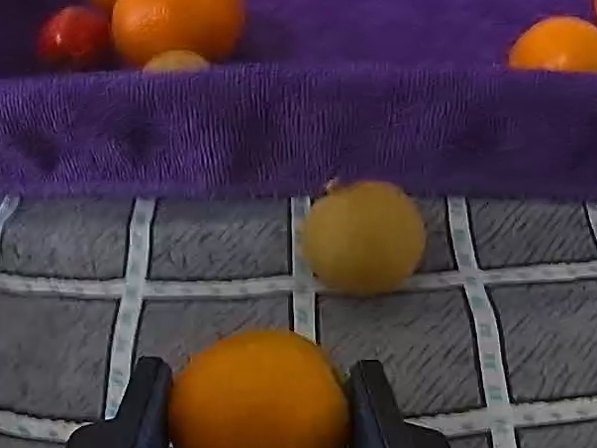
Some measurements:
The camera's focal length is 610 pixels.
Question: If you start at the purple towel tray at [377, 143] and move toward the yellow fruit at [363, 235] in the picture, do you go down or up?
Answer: Down

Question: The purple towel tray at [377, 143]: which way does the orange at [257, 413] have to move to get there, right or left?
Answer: Right

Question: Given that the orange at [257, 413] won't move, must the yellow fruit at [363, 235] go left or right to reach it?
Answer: Left

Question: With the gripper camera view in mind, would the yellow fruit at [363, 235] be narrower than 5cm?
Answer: Yep

